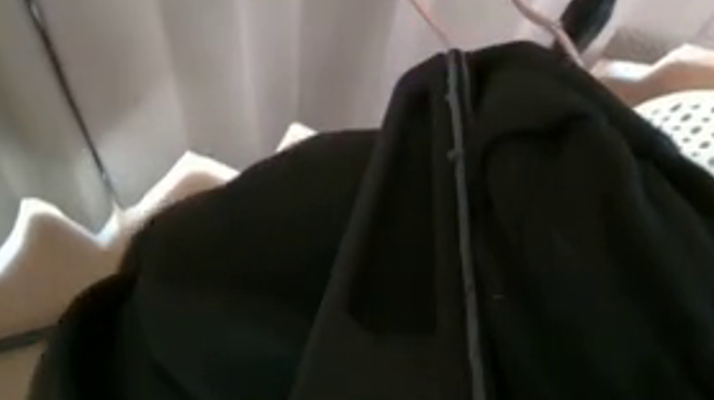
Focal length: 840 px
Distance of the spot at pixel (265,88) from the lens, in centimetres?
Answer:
117.8 cm.
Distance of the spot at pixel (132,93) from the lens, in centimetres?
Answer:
108.5 cm.
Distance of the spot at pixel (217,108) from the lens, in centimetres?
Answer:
119.2 cm.
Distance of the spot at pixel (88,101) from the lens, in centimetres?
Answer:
103.3 cm.
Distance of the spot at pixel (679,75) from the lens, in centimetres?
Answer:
159.1 cm.
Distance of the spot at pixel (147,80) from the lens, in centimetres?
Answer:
109.4 cm.
